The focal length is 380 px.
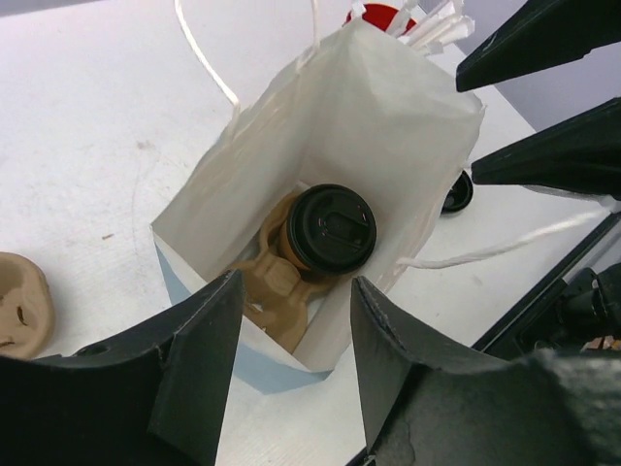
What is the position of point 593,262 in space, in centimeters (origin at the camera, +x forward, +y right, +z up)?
(59.9, 45.2, -4.0)

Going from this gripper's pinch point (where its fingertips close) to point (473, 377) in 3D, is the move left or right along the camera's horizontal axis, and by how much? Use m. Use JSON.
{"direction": "right", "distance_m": 0.023}

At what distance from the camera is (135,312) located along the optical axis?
1.314ft

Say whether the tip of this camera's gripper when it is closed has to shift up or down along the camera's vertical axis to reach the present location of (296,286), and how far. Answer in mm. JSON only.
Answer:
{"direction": "down", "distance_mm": 36}

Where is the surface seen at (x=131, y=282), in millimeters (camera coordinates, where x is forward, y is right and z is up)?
(411, -192, -49)

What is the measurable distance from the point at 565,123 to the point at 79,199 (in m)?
0.46

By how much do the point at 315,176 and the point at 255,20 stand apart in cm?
36.5

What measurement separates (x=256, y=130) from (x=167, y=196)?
0.863ft

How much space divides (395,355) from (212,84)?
55.5 centimetres

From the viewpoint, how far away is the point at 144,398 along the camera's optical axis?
6.3 centimetres

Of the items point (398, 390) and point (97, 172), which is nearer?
point (398, 390)

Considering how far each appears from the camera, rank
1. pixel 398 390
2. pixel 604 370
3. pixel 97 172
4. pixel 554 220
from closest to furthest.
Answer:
pixel 604 370 → pixel 398 390 → pixel 97 172 → pixel 554 220

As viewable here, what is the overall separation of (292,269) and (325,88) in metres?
0.18

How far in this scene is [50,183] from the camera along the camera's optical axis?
0.43 m

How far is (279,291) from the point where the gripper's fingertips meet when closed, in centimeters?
25.7

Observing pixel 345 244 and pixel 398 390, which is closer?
pixel 398 390

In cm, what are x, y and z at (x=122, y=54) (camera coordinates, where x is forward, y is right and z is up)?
(52.8, -26.0, 25.5)

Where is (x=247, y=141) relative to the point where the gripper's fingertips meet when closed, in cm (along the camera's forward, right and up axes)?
(8.7, -3.3, 7.7)

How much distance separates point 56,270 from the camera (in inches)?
15.63

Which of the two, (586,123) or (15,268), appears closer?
(586,123)

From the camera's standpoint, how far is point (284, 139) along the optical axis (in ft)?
0.99

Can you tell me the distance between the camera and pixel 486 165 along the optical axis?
0.17 meters

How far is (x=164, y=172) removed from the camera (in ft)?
1.55

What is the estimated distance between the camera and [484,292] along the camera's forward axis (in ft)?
1.71

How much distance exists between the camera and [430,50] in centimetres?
42.7

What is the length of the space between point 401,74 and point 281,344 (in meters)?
0.27

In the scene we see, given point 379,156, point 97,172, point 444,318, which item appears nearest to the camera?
point 379,156
